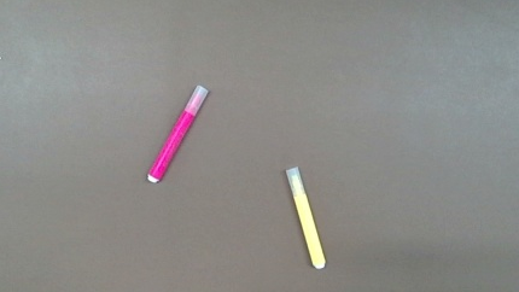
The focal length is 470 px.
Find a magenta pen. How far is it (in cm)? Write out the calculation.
Pixel: (185, 120)
Endpoints: (151, 181), (203, 87)
Span in the image = sqrt((203 - 151)^2 + (181 - 87)^2) = 107 px
Real span ≈ 13.3 cm
Distance from the camera = focal length * real span / span in the image = 470 * 13.3 / 107 = 58.4 cm
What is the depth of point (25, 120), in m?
0.597
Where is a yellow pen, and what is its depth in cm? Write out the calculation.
Pixel: (295, 179)
Endpoints: (292, 167), (320, 268)
Span in the image = sqrt((320 - 292)^2 + (268 - 167)^2) = 105 px
Real span ≈ 13.3 cm
Distance from the camera = focal length * real span / span in the image = 470 * 13.3 / 105 = 59.5 cm
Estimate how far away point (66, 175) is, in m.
0.601
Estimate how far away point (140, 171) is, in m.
0.596
